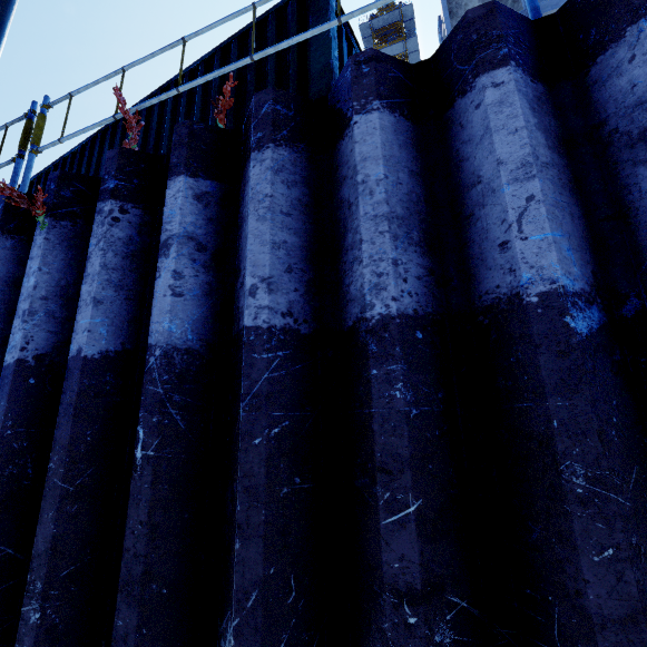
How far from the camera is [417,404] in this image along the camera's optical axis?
44.8 inches

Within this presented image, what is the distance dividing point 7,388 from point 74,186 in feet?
4.12

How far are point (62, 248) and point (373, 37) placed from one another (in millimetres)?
47034

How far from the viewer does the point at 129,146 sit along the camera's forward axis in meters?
2.15

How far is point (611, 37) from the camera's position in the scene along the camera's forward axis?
124cm

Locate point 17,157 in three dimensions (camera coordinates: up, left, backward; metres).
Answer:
(1.45, 2.68, -3.17)

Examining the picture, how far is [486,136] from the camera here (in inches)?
50.4

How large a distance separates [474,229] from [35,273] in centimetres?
232

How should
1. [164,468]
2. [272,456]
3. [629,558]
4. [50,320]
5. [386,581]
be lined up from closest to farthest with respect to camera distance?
1. [629,558]
2. [386,581]
3. [272,456]
4. [164,468]
5. [50,320]

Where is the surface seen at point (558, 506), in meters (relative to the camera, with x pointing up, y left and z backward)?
(-0.48, -0.62, -0.93)

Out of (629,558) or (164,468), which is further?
(164,468)

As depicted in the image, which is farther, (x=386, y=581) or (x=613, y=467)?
(x=386, y=581)

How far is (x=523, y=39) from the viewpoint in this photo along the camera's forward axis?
1.40m

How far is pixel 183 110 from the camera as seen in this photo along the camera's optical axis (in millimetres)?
4094

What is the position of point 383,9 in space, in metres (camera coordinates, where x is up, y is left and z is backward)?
(34.44, -6.63, -38.91)

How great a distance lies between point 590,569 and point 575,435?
0.31 meters

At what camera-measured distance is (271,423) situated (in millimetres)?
1291

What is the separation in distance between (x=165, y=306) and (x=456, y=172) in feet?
4.46

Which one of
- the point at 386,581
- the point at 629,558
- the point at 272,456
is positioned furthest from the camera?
the point at 272,456

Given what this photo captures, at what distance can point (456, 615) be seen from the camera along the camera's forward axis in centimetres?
99

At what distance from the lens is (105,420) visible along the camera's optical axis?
1.69 metres

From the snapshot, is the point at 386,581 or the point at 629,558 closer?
the point at 629,558

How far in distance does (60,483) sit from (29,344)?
825 mm
